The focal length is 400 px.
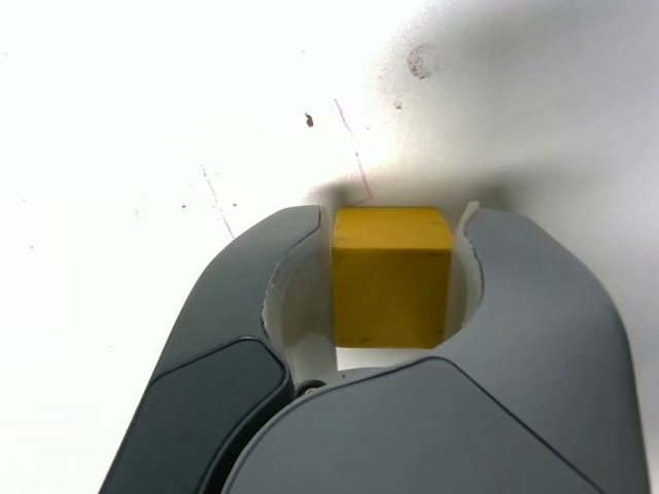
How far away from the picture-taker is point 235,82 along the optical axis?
0.457 feet

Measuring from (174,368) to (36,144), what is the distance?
0.457ft

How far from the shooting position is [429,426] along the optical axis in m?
0.06

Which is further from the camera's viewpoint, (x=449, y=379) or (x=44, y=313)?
(x=44, y=313)

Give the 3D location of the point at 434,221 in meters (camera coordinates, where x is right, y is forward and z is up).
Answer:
(0.036, 0.133, 0.009)

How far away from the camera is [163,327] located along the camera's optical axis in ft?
0.63

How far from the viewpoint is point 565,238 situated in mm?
148

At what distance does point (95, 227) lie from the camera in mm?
173

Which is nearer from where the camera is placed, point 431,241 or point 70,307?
point 431,241

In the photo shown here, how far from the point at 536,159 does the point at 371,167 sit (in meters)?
0.06

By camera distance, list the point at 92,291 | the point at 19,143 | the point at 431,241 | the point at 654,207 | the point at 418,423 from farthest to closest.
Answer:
the point at 92,291 > the point at 19,143 > the point at 654,207 > the point at 431,241 > the point at 418,423

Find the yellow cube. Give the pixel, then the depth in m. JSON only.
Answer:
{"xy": [391, 277], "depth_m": 0.118}

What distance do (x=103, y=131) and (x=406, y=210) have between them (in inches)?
4.69

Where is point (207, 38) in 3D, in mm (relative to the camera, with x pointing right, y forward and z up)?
(-40, 135, 71)

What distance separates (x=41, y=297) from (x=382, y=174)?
0.17 metres

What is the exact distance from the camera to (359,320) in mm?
124

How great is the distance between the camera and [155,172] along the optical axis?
6.21 inches

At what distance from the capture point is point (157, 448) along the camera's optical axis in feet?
0.20
